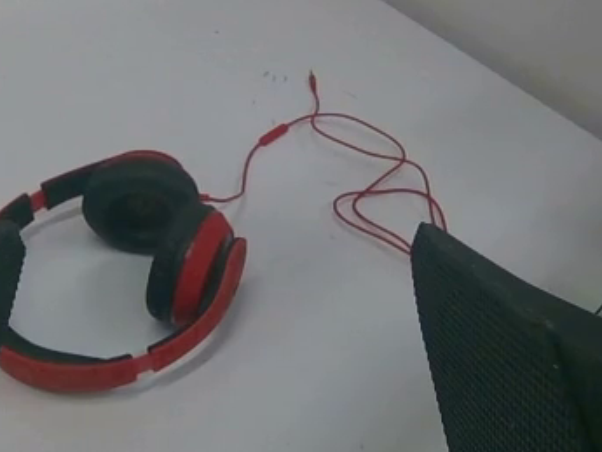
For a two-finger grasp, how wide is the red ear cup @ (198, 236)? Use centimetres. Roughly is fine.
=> Around 4 centimetres, I'd say.
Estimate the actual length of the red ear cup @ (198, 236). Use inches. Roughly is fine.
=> Roughly 3 inches at its longest.
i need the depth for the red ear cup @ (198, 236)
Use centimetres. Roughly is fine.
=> Roughly 46 centimetres.
